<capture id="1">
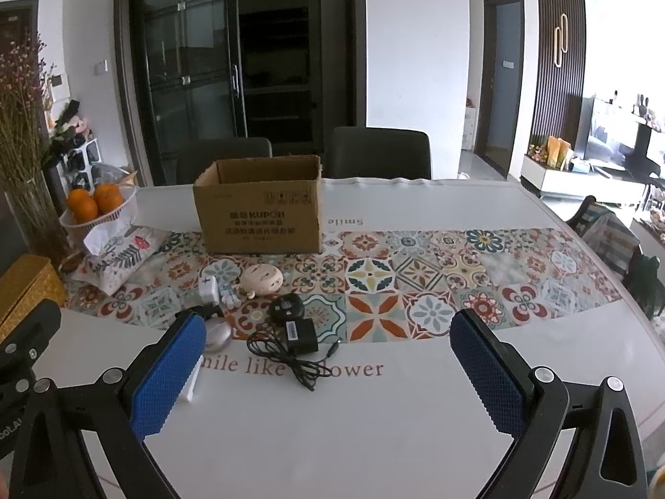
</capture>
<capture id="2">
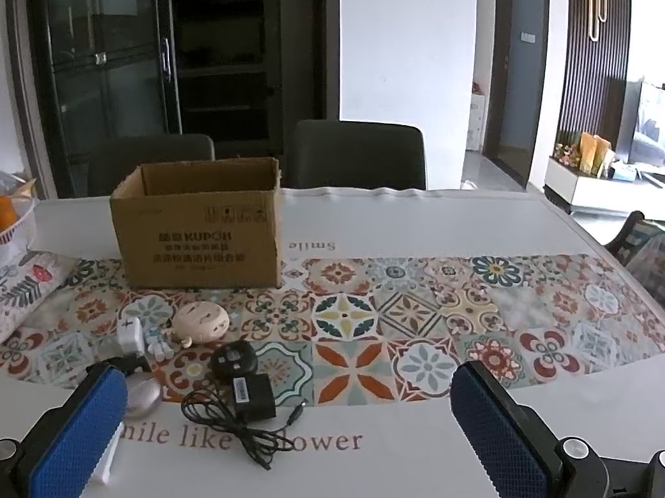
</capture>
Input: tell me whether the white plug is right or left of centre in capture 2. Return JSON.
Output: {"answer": "left"}
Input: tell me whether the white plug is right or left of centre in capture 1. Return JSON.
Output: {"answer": "left"}
